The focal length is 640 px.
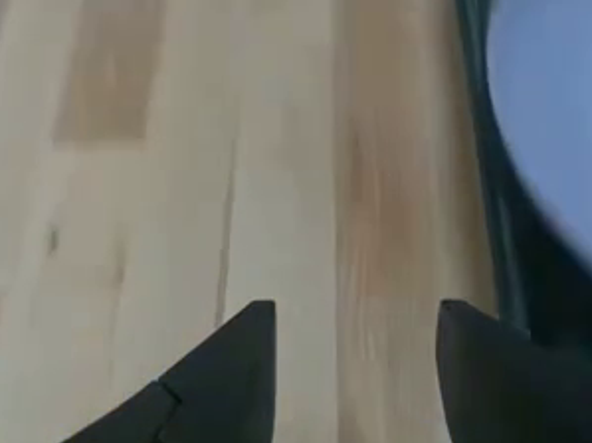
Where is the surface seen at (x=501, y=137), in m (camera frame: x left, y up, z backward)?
(-0.076, 0.031, -0.238)

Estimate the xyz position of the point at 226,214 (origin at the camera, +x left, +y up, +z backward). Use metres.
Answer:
(0.029, 0.003, -0.270)

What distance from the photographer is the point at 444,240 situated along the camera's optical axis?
255 millimetres

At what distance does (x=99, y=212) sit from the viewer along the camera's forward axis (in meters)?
0.277

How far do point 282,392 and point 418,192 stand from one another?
0.098m

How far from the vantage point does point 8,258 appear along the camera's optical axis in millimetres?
272

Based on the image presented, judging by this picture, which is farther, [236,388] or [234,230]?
[234,230]

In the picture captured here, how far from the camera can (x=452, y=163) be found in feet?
0.886

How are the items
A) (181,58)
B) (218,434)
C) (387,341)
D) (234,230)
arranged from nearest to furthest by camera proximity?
(218,434) → (387,341) → (234,230) → (181,58)

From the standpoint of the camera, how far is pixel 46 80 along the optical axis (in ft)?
1.034

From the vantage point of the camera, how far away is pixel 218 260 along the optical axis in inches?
10.28

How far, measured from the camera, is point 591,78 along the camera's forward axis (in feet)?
0.869

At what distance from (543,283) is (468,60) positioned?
4.05 inches

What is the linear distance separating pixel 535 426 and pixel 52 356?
21.8 cm

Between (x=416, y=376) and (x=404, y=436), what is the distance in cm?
2.1

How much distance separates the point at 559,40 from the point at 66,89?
0.743 feet

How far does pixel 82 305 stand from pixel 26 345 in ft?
0.084

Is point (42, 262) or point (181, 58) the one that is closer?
point (42, 262)

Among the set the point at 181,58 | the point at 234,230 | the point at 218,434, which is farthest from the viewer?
the point at 181,58

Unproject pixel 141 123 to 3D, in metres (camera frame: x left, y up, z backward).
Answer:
(0.071, 0.045, -0.297)

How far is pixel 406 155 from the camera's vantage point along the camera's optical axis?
27.4 centimetres

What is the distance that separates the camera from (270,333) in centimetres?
9.4
